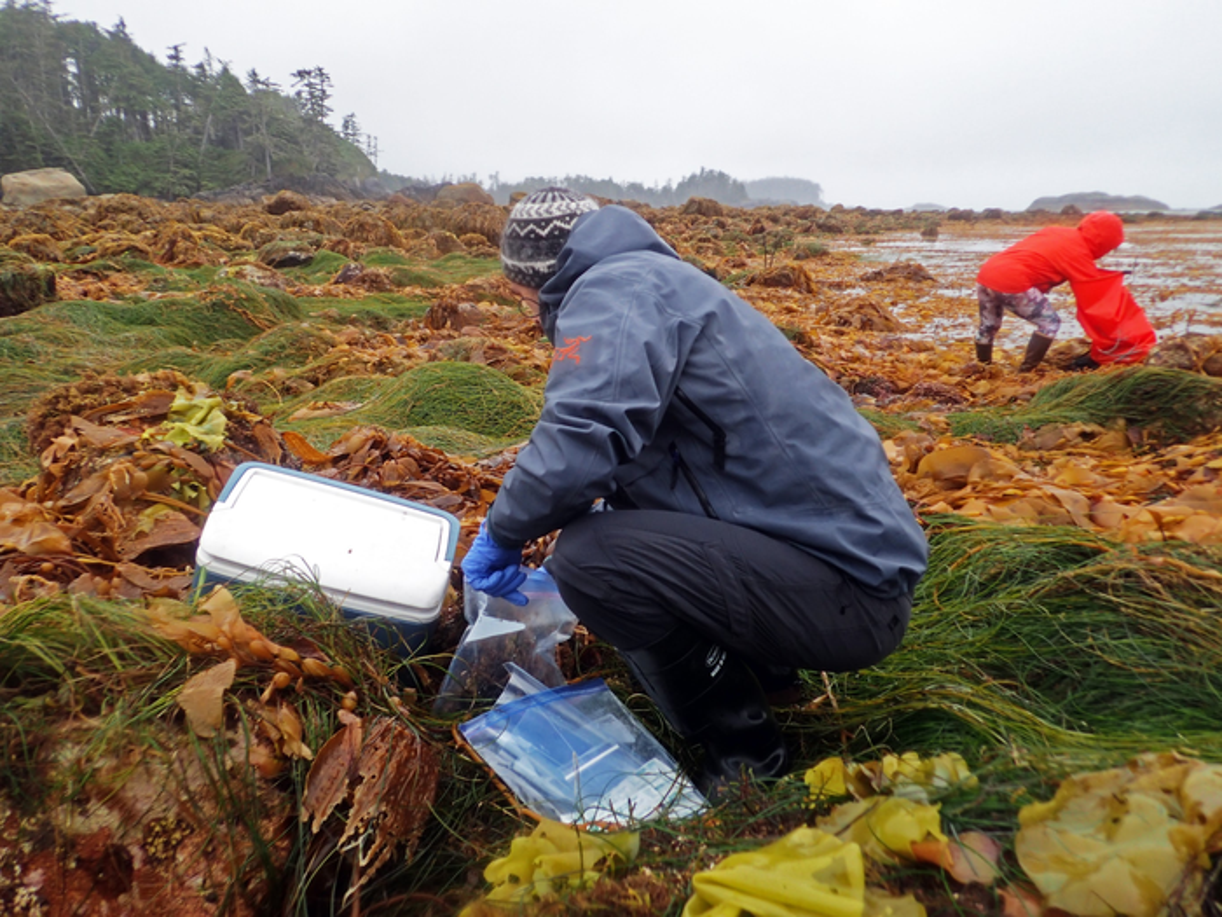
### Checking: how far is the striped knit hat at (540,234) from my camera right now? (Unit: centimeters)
roughly 140.7 cm

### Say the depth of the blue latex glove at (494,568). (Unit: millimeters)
roughly 1349 mm

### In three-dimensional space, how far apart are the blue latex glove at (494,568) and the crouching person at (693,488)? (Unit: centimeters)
roughly 34.4 cm

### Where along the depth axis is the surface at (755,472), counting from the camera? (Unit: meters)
roughly 1.210 m

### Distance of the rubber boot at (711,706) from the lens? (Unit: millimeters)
roughly 1284 mm

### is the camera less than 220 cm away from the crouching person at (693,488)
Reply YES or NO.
YES

